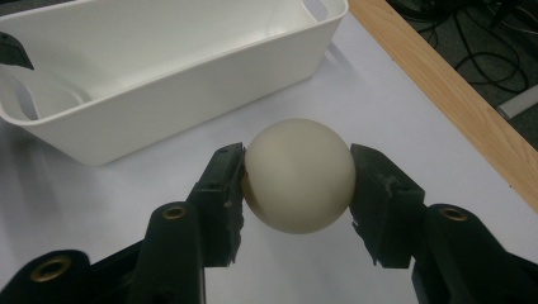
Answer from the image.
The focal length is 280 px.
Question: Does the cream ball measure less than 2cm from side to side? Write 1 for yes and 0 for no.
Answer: 0

